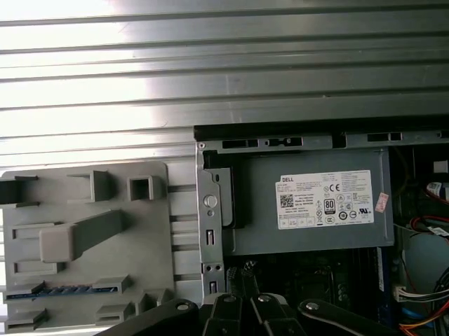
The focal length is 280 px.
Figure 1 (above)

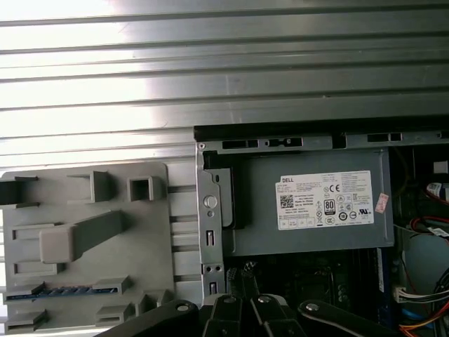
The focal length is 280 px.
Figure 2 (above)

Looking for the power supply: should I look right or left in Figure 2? right
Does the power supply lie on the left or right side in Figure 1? right
